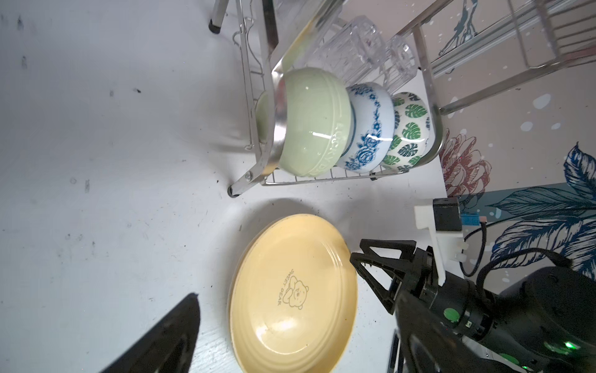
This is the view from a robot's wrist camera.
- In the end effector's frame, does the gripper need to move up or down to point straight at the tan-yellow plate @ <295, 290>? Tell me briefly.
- Move down.
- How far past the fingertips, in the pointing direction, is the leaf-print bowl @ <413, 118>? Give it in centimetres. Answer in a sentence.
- The along-axis distance from the fingertips to the leaf-print bowl @ <413, 118> works out to 24.1 centimetres.
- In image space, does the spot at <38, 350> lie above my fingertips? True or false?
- False.
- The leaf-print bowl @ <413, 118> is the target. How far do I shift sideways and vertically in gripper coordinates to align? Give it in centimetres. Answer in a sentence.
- It's 16.9 centimetres to the right and 2.9 centimetres up in the gripper's frame.
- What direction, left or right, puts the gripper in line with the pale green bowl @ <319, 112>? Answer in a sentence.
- Relative to my fingers, the pale green bowl @ <319, 112> is on my right.
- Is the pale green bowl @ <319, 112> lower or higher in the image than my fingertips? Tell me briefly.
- In the image, the pale green bowl @ <319, 112> appears higher than the fingertips.
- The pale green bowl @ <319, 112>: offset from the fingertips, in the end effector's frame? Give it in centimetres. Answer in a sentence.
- It's 2.3 centimetres to the right, 5.5 centimetres up and 13.6 centimetres forward in the gripper's frame.
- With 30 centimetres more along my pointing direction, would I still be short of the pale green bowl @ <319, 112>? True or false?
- false
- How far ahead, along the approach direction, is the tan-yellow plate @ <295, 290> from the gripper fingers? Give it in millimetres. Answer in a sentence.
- Along where the gripper points, the separation between its tips and the tan-yellow plate @ <295, 290> is 139 millimetres.
